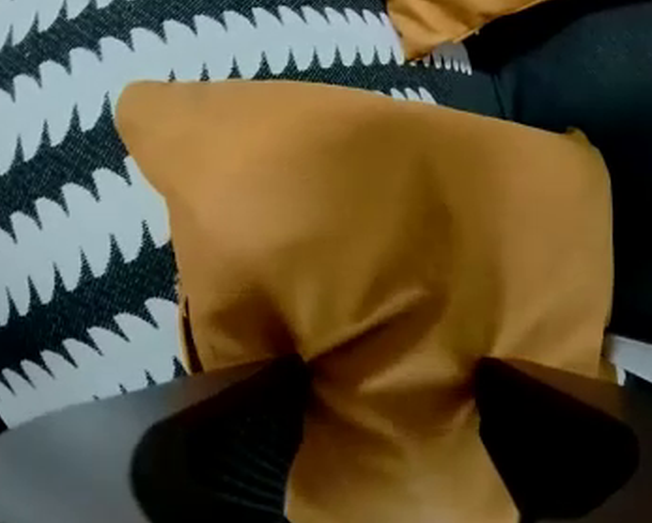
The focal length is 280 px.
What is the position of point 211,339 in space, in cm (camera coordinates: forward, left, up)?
(9.1, 3.7, -2.5)

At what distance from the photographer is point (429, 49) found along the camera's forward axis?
183 millimetres

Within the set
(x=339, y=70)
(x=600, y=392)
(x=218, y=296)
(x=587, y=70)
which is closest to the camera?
(x=600, y=392)

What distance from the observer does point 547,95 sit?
23.5 centimetres

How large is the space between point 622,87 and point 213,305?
0.414m

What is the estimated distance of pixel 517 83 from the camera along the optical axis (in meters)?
0.257

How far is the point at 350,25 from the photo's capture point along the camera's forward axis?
0.155m

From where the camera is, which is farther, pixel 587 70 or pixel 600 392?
pixel 587 70

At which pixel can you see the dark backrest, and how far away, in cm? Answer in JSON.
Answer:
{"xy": [637, 126], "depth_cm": 16.6}

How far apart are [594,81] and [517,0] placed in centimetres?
16.6

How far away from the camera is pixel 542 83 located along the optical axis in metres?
0.234

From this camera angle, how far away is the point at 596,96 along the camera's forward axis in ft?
0.630

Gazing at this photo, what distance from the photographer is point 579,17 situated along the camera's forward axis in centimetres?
16.3

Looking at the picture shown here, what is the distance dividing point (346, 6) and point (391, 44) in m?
0.047

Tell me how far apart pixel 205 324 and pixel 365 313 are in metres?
0.052

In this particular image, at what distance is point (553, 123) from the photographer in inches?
9.59

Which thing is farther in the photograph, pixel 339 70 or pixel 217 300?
pixel 339 70

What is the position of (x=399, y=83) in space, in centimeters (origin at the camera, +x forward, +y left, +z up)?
(18.3, -5.1, 13.5)

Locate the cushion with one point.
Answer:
(372, 221)
